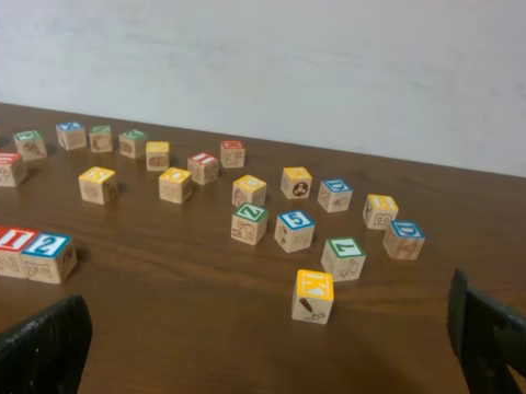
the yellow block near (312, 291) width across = 3.2 centimeters.
